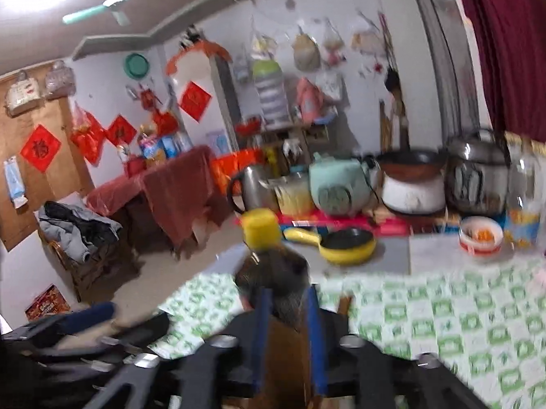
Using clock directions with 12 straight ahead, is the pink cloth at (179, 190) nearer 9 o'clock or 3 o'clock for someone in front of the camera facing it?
3 o'clock
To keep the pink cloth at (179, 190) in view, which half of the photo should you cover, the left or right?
right
